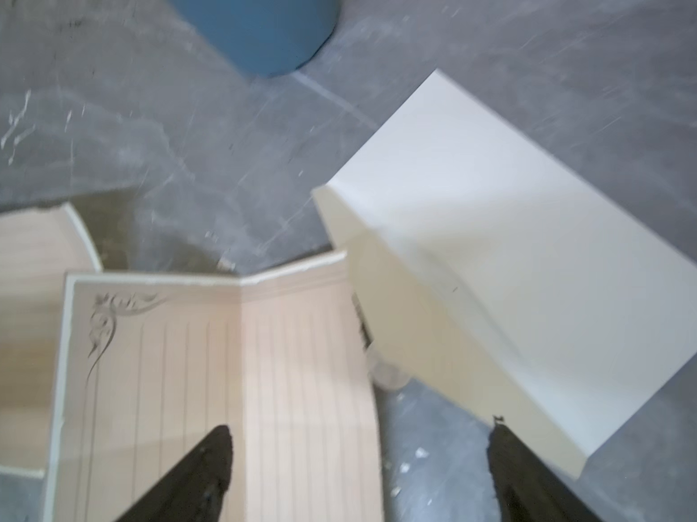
[INFO] left/right shift for the paper seen at <185, 354>: left: 110 mm
[INFO] the paper seen at <185, 354> forward separation from the jaw tips along the tool axis: 87 mm
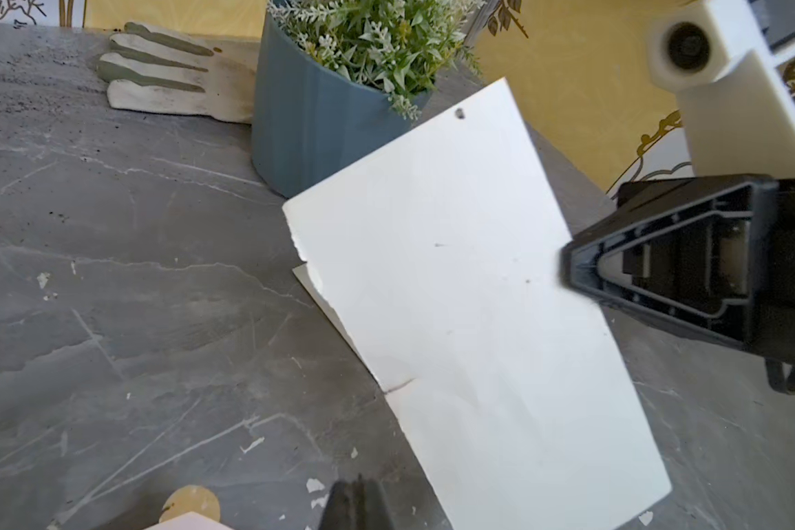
[INFO] left/right shift for the white sheet seen at <429, 235>: right: 31 mm
[INFO] the white sheet seen at <429, 235> forward separation from the jaw tips along the tool axis: 96 mm
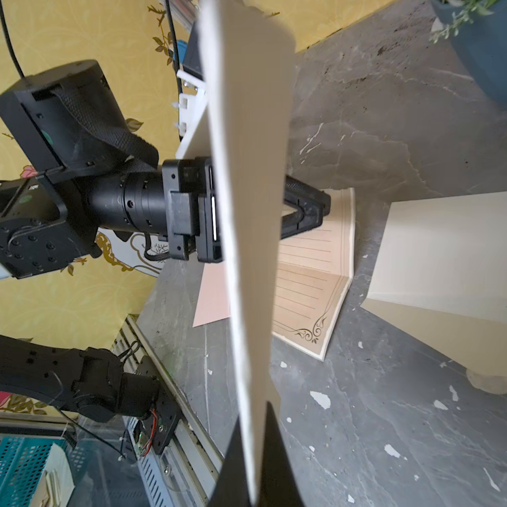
[INFO] left/right shift for the paper seen at <316, 256>: right: 82 mm
[INFO] the paper seen at <316, 256> forward separation from the jaw tips along the tool axis: 267 mm
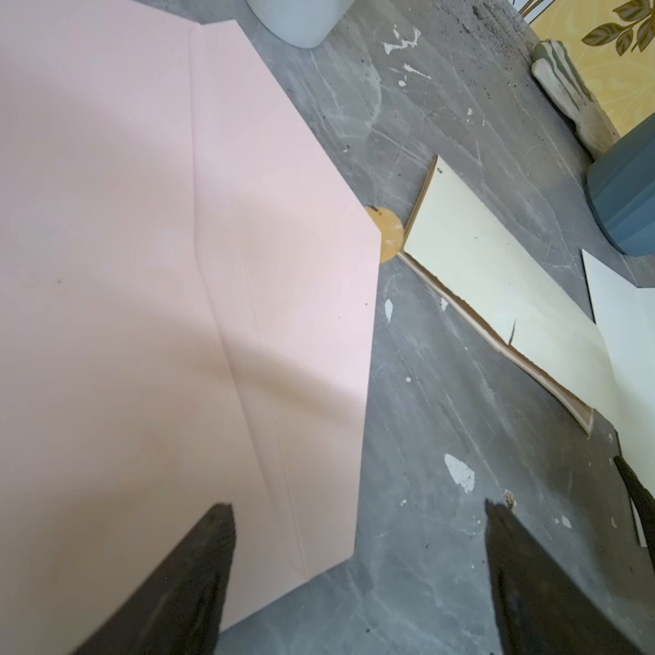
[INFO] left/right shift for the pink envelope seen at <104, 237>: left: 82 mm
[INFO] the pink envelope seen at <104, 237> forward separation from the jaw tips along the tool axis: 56 mm
